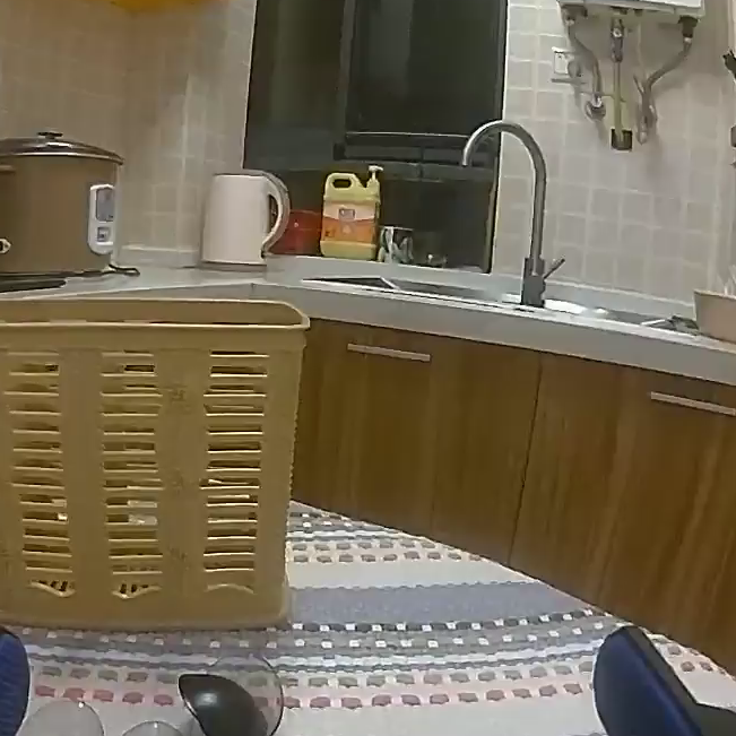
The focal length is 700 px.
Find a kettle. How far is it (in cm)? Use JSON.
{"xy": [242, 199], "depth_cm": 155.8}
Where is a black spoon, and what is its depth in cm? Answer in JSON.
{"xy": [236, 725], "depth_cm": 24.4}
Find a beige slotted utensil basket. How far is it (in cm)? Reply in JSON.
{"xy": [97, 453], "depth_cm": 29.1}
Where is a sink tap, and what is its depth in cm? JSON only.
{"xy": [537, 270], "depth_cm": 138.5}
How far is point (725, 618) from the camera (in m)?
1.019
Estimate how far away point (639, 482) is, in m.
1.031
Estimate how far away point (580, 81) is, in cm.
138.1
